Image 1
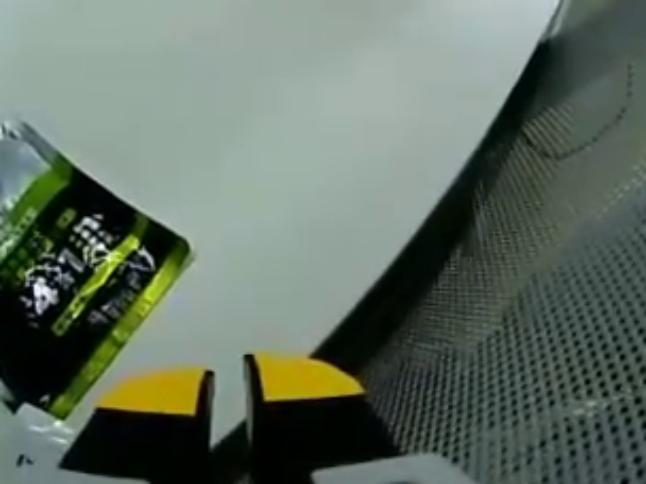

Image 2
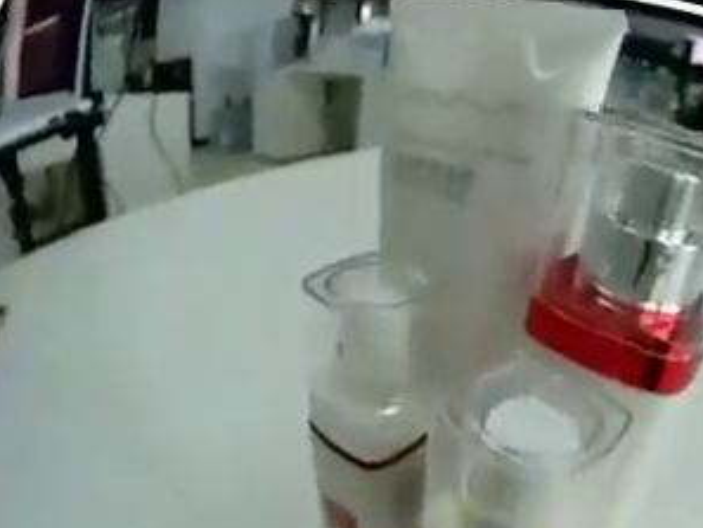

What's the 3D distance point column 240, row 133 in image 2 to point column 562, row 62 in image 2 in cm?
417.3 cm
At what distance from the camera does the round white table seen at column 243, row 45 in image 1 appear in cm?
23.2 cm
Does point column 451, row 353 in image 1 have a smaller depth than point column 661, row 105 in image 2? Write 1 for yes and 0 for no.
1
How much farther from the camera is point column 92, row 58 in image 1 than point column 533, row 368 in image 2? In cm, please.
13.8 cm
